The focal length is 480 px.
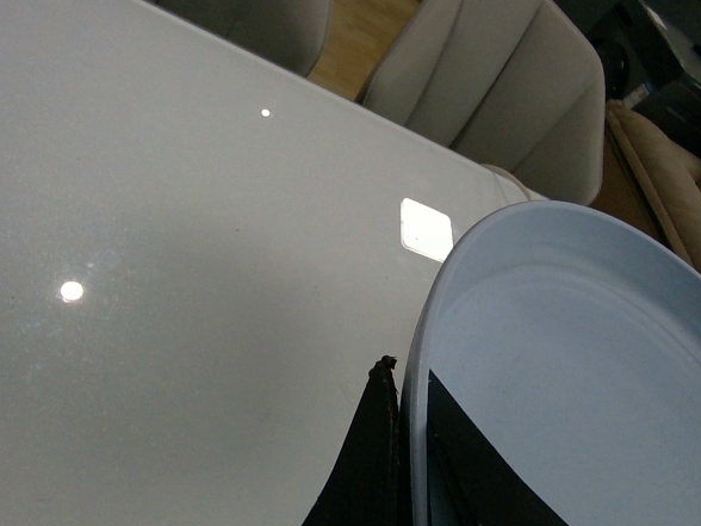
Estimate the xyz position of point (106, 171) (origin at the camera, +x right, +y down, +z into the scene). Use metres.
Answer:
(-0.203, -0.076, 0.390)

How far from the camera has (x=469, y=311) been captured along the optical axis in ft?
0.450

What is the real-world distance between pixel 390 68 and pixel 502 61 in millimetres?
223

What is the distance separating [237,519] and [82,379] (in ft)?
0.435

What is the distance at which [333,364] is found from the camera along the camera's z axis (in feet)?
1.312

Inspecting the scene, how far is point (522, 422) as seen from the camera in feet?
0.434

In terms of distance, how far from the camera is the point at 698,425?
16.4 cm

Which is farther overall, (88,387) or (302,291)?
(302,291)

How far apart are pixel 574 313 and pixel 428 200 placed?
44.9 centimetres

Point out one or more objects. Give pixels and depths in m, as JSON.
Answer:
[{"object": "plate", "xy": [582, 350], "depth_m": 0.159}]

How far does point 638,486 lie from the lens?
0.140 metres

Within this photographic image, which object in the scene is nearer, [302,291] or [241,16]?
[302,291]

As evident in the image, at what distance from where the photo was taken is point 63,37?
0.446 m

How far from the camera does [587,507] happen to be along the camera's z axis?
0.419 feet

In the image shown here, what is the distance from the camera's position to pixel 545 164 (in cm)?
84.3

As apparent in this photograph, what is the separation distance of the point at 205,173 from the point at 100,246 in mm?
126

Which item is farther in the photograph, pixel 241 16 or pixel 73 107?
pixel 241 16

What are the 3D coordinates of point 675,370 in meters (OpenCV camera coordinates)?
(0.117, 0.039, 0.172)
